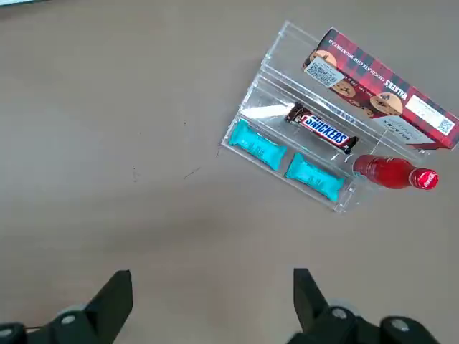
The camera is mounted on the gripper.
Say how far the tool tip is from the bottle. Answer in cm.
38.2
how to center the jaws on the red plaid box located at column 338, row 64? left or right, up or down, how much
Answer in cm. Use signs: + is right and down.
(+15.7, -17.8)
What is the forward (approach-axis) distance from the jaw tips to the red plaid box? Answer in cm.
24.6
